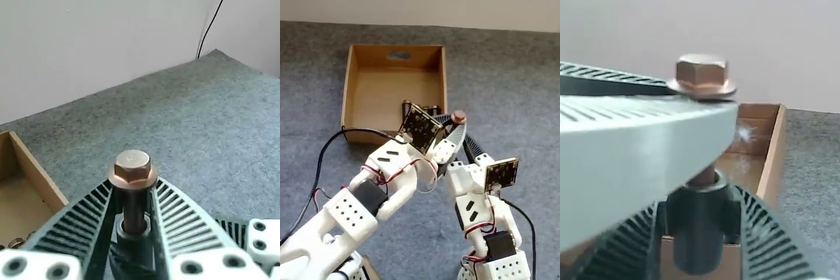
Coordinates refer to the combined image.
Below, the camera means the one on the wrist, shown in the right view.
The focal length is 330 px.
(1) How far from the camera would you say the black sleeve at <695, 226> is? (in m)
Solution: Maybe 0.111 metres.
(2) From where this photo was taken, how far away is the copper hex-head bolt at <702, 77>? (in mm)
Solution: Somewhere near 91 millimetres.
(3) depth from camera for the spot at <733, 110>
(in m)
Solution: Roughly 0.097 metres from the viewpoint.
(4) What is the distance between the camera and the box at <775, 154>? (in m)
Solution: Close to 0.261 metres.
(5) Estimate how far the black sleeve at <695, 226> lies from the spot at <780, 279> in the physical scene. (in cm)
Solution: Somewhere around 3.8 centimetres.
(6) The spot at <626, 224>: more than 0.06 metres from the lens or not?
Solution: Yes
